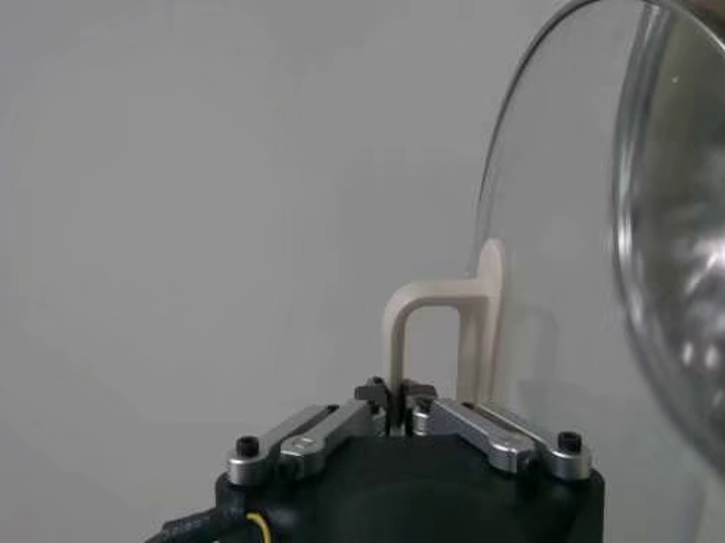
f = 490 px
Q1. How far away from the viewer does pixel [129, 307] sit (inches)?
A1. I'd say 20.2 in.

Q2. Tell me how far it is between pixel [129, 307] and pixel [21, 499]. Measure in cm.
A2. 27.7 cm

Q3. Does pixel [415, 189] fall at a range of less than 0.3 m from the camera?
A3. No.

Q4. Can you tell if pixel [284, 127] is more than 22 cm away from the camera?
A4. Yes.

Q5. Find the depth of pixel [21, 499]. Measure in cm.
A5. 56.1 cm from the camera.

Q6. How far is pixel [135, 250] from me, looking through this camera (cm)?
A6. It's 50.1 cm away.

